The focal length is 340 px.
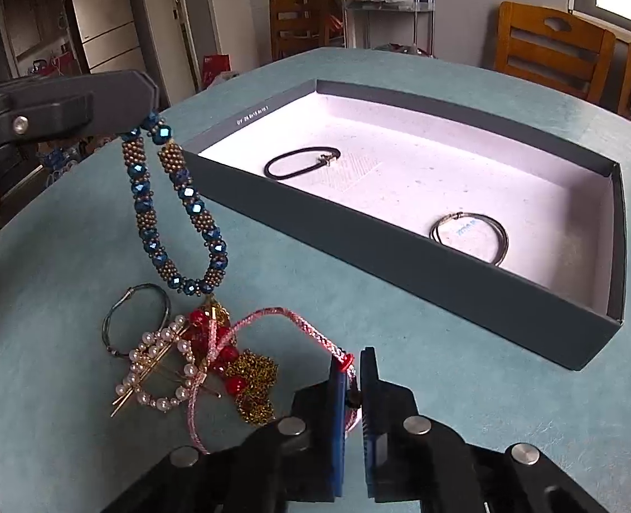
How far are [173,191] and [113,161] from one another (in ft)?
0.55

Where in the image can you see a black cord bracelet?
(301, 162)

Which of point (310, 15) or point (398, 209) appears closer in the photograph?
point (398, 209)

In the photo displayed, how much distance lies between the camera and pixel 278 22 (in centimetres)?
151.1

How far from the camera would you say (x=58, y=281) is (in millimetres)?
219

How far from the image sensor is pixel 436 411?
0.12 meters

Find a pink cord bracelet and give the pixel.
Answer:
(299, 321)

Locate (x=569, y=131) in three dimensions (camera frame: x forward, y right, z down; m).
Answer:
(0.301, 0.292, -0.154)

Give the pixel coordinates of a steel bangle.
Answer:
(471,240)

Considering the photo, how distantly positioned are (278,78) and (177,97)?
3.14 m

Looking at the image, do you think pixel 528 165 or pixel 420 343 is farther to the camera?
pixel 528 165

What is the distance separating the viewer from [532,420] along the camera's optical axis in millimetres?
112

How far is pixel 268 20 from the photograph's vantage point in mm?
2167

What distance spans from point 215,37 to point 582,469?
2.63 meters

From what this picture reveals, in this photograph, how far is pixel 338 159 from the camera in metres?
0.27

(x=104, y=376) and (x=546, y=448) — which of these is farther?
(x=104, y=376)

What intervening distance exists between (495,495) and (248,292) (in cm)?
15.4

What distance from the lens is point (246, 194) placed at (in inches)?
8.37

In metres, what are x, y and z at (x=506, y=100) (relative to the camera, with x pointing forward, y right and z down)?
(0.365, 0.244, -0.211)

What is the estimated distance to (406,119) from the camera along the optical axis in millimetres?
287

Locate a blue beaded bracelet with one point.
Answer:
(176, 212)
